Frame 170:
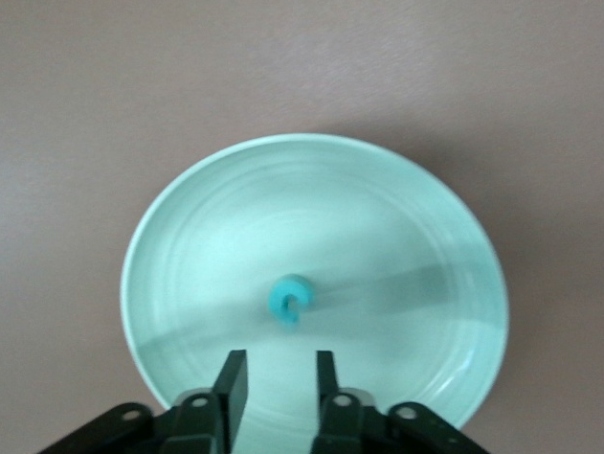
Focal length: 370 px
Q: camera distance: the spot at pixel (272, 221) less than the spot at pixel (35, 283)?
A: yes
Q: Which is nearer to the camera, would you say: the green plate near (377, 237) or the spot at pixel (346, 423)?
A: spot at pixel (346, 423)
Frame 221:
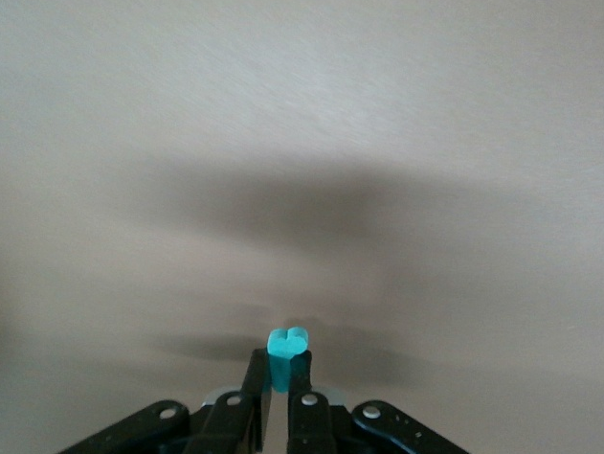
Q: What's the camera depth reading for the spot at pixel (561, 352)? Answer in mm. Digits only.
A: 173
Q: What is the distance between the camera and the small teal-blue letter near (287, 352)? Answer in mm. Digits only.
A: 148
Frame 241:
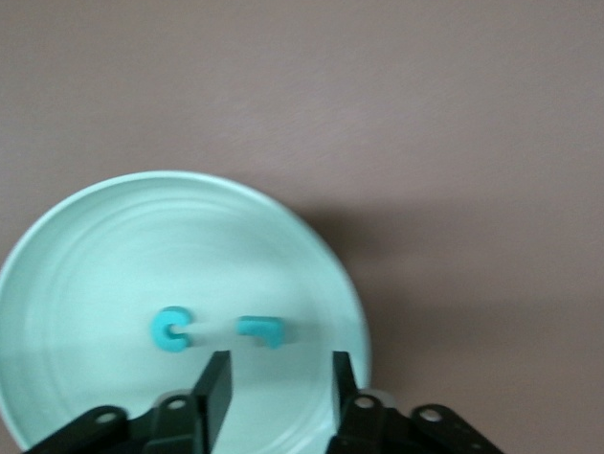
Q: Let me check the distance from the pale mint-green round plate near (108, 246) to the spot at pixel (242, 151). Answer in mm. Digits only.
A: 88
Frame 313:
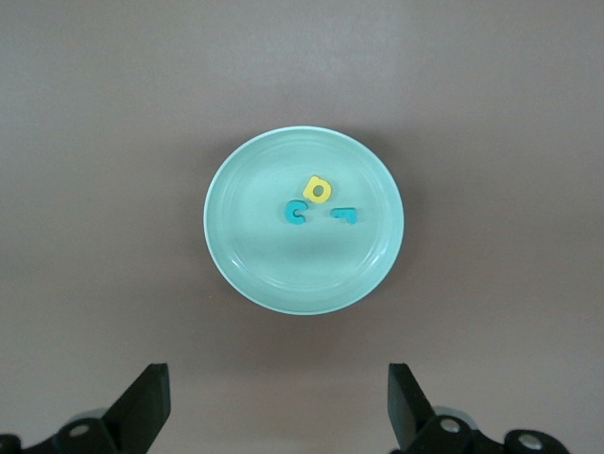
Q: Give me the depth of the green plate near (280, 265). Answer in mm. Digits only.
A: 401
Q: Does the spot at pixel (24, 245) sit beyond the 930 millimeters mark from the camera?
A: no
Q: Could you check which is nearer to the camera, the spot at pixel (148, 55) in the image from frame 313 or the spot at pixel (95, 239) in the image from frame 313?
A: spot at pixel (148, 55) in the image from frame 313
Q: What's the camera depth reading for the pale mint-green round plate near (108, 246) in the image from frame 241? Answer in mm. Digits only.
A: 198
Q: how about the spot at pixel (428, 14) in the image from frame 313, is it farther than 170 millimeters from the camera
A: yes
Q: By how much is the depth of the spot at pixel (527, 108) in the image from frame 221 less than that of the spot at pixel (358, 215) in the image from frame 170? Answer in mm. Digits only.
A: 34
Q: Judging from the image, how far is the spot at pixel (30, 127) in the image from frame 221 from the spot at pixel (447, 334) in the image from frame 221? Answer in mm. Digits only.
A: 209
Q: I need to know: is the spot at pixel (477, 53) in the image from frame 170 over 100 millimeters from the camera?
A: yes
